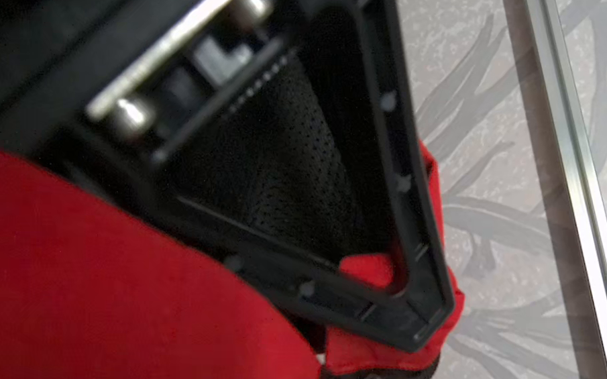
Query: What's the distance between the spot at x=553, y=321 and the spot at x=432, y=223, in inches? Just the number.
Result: 17.1
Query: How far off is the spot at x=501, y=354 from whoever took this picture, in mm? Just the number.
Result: 446
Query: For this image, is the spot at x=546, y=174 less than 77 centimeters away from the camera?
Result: Yes
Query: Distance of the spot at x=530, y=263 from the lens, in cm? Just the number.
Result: 45.7
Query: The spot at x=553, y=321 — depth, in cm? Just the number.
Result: 42.9
